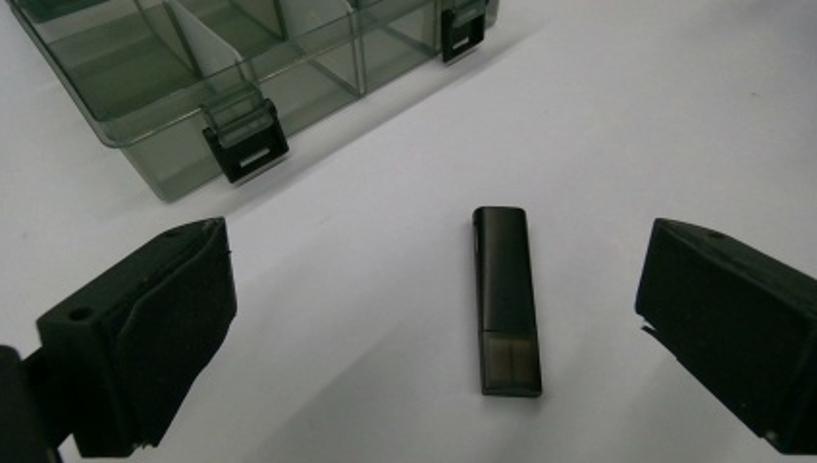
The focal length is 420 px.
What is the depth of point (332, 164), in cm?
17.0
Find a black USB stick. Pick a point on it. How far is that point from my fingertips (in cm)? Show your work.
Where the fingertips would meet: at (446, 255), depth ≈ 11.2 cm
Black USB stick: at (505, 298), depth ≈ 12.4 cm
Ahead = object depth - fingertip depth = 12.4 - 11.2 = 1.2 cm
Right of the fingertips ≈ 1.9 cm
Down from the fingertips ≈ 1.3 cm
Straight-line distance = sqrt(ahead^2 + right^2 + down^2) = sqrt(1.2^2 + 1.9^2 + 1.3^2) = 2.6 cm
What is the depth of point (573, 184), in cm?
16.2
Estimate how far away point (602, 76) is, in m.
0.203
